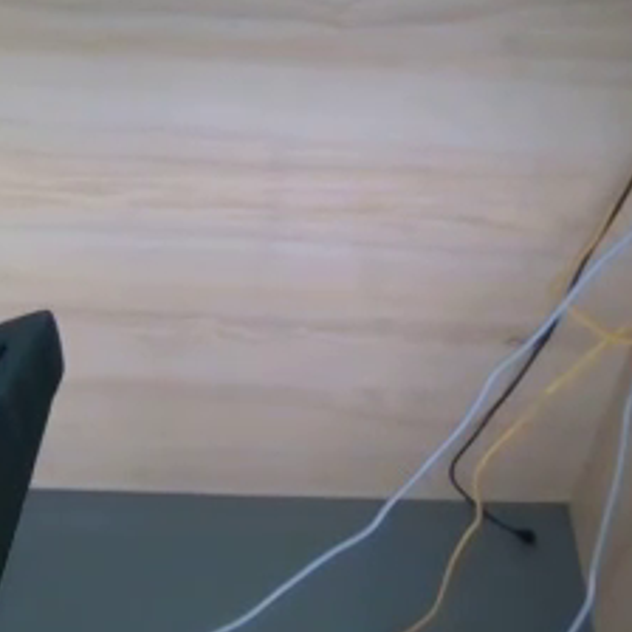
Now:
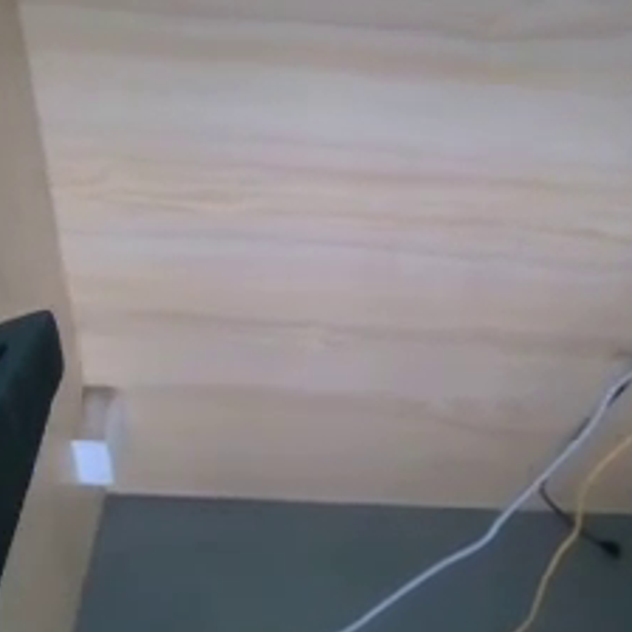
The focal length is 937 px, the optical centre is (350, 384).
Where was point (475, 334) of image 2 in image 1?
[369, 322]
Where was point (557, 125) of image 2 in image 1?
[424, 111]
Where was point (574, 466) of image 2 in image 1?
[471, 454]
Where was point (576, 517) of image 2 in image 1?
[477, 505]
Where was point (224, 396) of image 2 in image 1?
[126, 388]
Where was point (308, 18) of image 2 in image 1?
[164, 7]
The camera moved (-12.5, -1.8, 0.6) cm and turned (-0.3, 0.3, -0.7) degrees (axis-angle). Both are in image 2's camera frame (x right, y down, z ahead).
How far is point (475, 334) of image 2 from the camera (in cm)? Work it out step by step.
Match in image 1: (369, 322)
Lens distortion: small
Without the rotation = (369, 322) rotated by (0.3, -0.3, 0.7) degrees = (365, 317)
Shift in x = 365 - 475 = -110 px
Pixels from centre = 365 - 350 = 15 px
Depth = (focal length * move right - pixels from centre * move ahead) / shift = (937 * (-12.5) - 15 * 0.6) / (-110) = (-11712.5 - 9) / (-110) = -11721.5 / (-110) = 106.6 cm
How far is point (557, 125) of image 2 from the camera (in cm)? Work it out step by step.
Match in image 1: (424, 111)
Lens distortion: small
Without the rotation = (424, 111) rotated by (0.3, -0.3, 0.7) degrees = (423, 107)
Shift in x = 423 - 557 = -134 px
Pixels from centre = 423 - 350 = 73 px
Depth = (focal length * move right - pixels from centre * move ahead) / shift = (937 * (-12.5) - 73 * 0.6) / (-134) = (-11712.5 - 43.8) / (-134) = -11756.3 / (-134) = 87.7 cm
